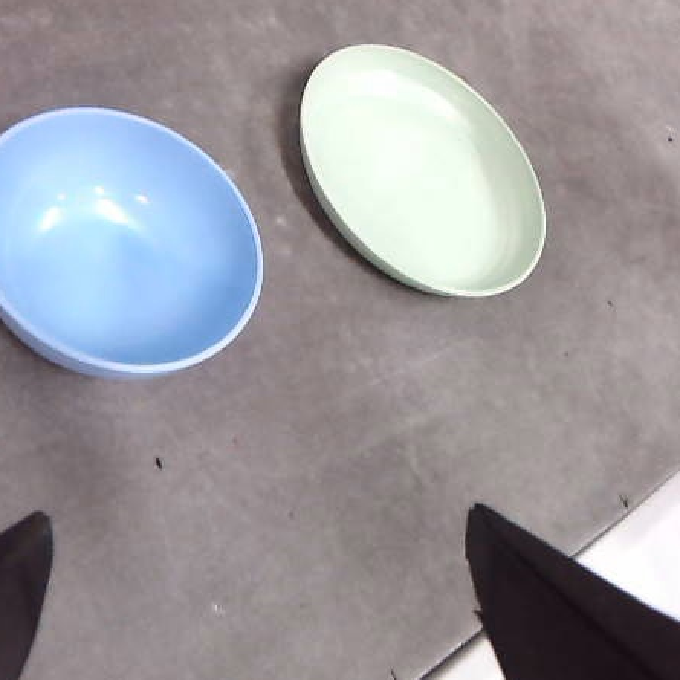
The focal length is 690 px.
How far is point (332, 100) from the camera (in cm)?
47.8
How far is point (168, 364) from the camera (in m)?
0.30
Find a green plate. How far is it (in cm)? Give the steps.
Position in the image: (422, 176)
Edges: (314, 68), (523, 277)
Size in the image = √((523 − 314)² + (277 − 68)²) = 296 px
Physical size ≈ 20.0 cm
Distance = focal length × physical size ÷ size in the image = 690 × 20.0 ÷ 296 = 46.6 cm
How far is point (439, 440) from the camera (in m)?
0.42
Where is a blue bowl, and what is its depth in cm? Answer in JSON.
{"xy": [113, 239], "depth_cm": 36.3}
